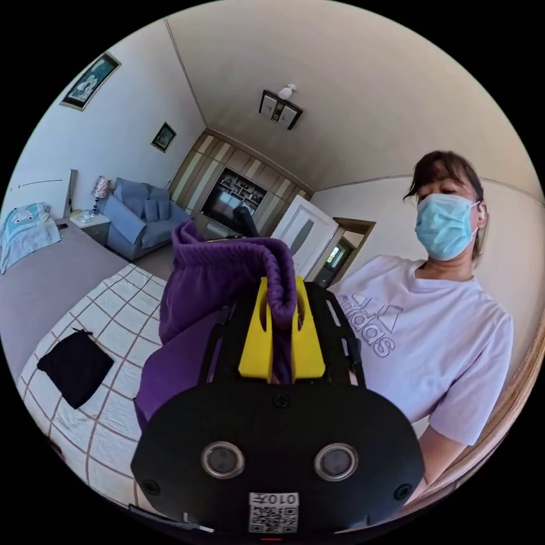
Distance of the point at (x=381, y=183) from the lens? 1.92 m, roughly.
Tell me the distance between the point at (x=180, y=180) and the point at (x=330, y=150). approx 3.75 m
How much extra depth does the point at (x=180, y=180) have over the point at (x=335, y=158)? The gap is 1.13 m.
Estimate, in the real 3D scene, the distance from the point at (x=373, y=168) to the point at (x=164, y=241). My estimate is 3.85 m.
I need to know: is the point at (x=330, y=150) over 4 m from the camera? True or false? False
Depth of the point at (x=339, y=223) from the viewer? Its depth is about 2.76 m.
